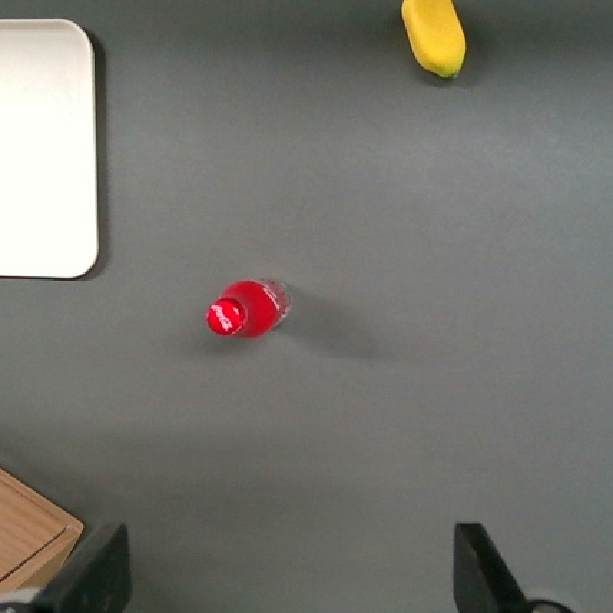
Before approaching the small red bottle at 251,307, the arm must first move 4.9 centimetres to the left and 4.5 centimetres up.
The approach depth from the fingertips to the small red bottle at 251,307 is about 31.0 centimetres.
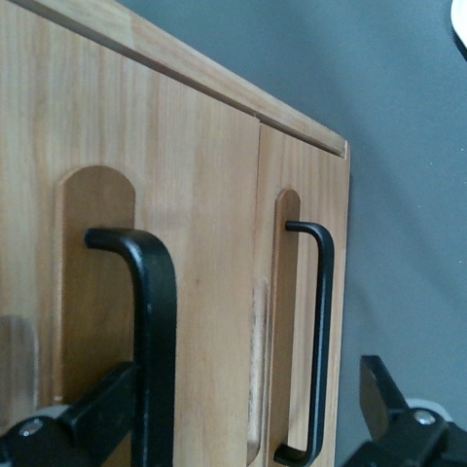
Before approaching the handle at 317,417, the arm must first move 4.2 centimetres to the right and 8.1 centimetres down.
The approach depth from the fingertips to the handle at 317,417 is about 8.5 centimetres.
